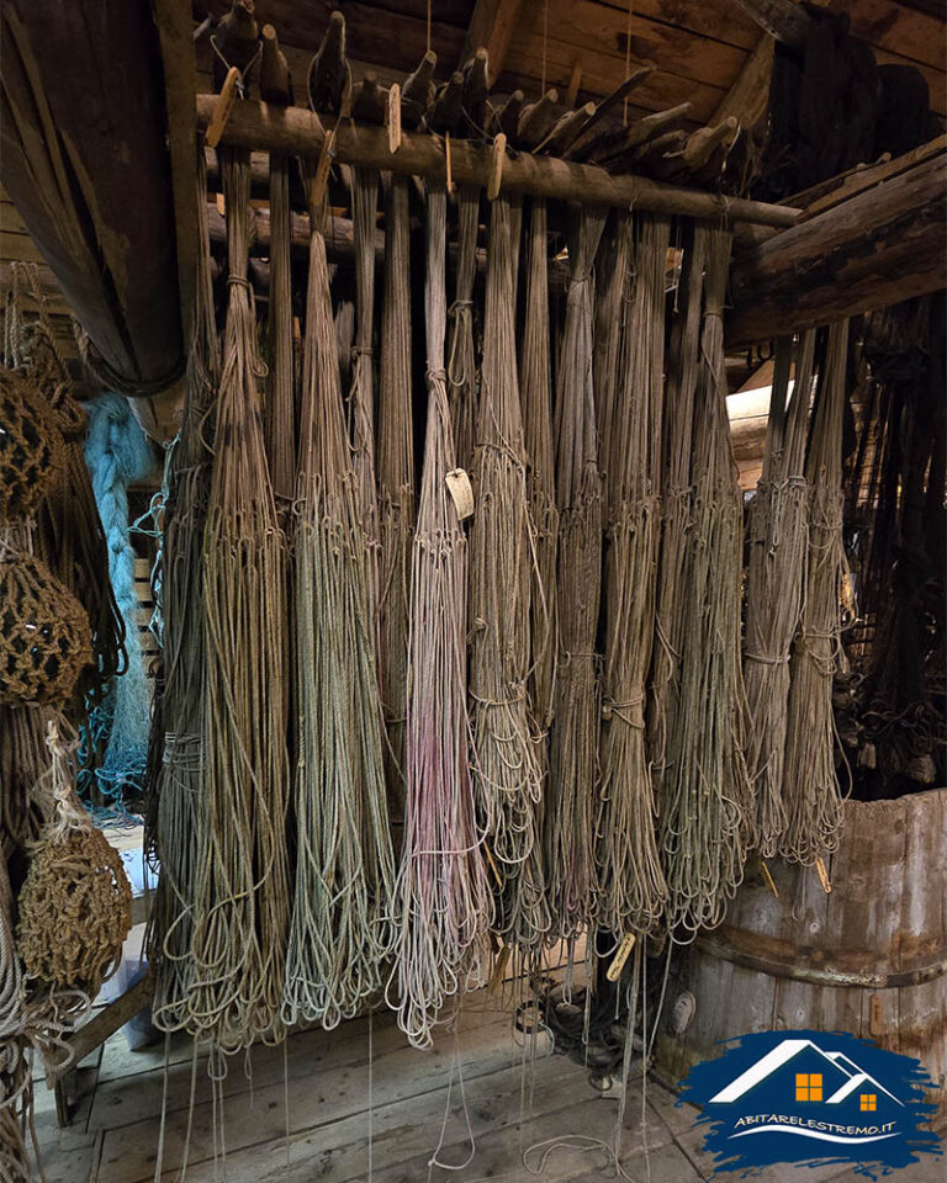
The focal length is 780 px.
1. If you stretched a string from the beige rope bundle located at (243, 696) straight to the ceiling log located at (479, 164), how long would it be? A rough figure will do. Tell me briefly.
1.0 metres
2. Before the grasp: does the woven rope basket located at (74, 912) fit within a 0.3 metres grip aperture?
Yep.
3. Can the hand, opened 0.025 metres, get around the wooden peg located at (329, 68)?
Nope.
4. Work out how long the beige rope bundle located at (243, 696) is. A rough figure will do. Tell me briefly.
Looks like 1.5 metres.
